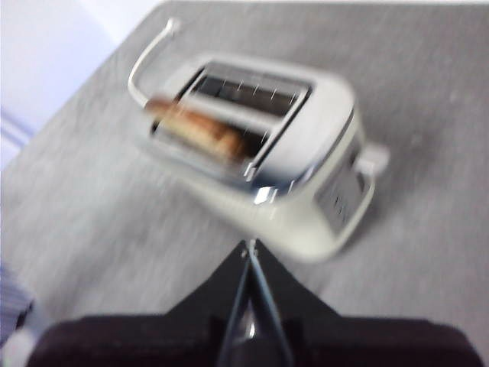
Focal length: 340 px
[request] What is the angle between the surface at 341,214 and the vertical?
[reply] roughly 0 degrees
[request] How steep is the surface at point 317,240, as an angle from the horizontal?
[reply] roughly 89 degrees
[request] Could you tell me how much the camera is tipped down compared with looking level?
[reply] roughly 51 degrees
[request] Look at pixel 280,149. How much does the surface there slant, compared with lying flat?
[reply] roughly 0 degrees
